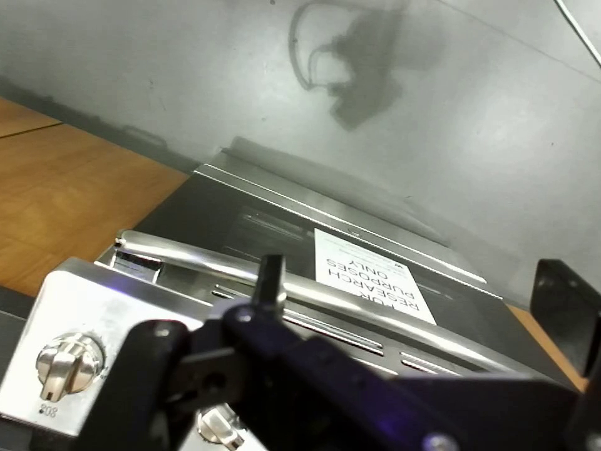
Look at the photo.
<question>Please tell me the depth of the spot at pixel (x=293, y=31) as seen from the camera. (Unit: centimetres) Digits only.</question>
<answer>121.6</answer>
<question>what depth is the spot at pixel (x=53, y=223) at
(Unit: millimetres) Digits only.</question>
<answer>740</answer>
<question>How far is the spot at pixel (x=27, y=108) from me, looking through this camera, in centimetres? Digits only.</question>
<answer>121.7</answer>
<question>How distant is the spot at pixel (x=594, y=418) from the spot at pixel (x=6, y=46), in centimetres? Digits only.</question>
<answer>152.6</answer>
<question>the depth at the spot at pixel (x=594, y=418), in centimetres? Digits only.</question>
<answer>7.1</answer>
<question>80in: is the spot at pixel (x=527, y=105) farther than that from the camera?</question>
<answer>No</answer>
